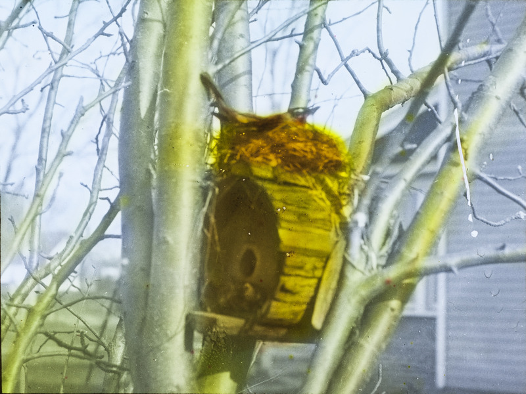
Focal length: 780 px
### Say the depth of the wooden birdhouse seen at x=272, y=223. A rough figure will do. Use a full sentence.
The wooden birdhouse seen at x=272, y=223 lies at roughly 86 cm from the camera.

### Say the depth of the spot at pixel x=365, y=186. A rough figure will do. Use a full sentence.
The spot at pixel x=365, y=186 lies at roughly 91 cm from the camera.

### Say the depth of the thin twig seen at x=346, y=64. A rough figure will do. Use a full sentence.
The thin twig seen at x=346, y=64 lies at roughly 93 cm from the camera.

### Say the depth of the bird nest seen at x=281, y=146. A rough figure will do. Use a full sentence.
The bird nest seen at x=281, y=146 lies at roughly 87 cm from the camera.

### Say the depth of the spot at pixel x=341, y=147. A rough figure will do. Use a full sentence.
The spot at pixel x=341, y=147 lies at roughly 90 cm from the camera.

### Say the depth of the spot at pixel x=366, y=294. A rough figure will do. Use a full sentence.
The spot at pixel x=366, y=294 lies at roughly 89 cm from the camera.

